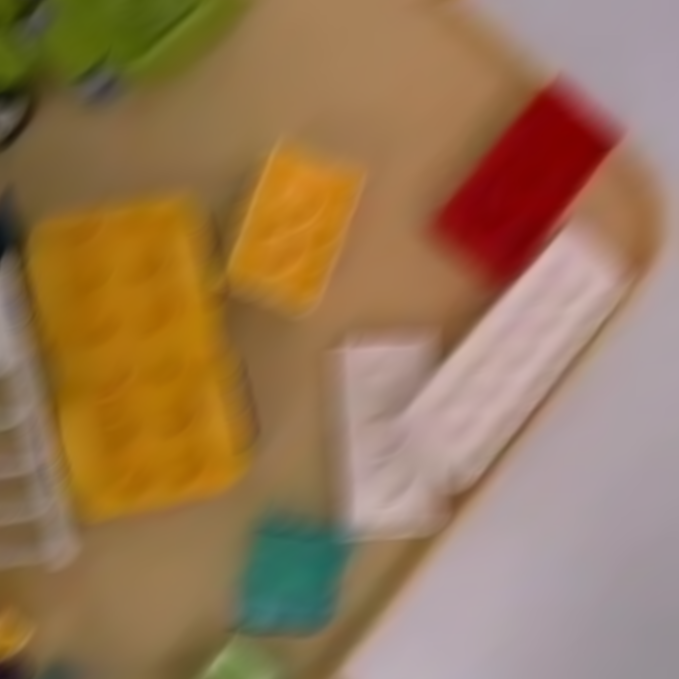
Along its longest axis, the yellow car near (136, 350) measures 0.097 m.
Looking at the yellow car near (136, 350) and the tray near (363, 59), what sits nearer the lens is the yellow car.
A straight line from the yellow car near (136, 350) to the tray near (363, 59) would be 0.134 m long.
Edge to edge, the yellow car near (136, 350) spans 0.053 m.
